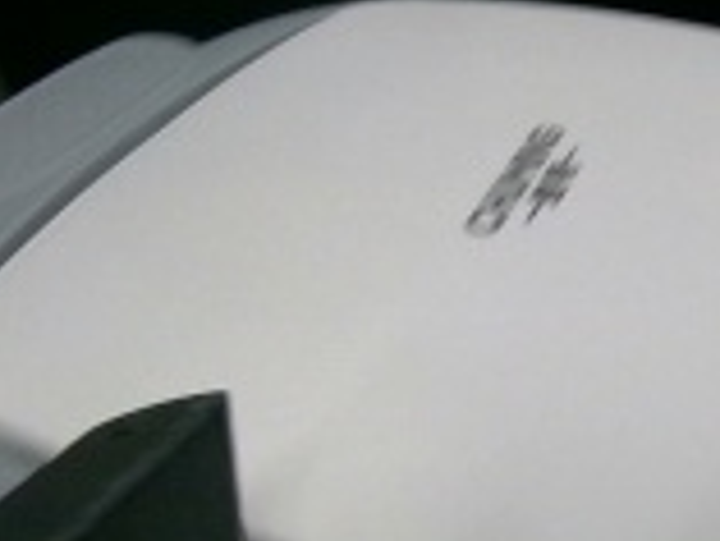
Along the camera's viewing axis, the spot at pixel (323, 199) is 7 inches out.
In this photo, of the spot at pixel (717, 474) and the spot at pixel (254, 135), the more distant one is the spot at pixel (254, 135).
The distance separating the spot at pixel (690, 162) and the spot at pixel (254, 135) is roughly 3 inches.
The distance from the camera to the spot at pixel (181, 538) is 3 inches.
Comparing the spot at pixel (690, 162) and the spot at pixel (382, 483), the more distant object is the spot at pixel (690, 162).
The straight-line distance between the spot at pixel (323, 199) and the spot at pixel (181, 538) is 4 inches.
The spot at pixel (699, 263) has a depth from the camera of 6 inches.
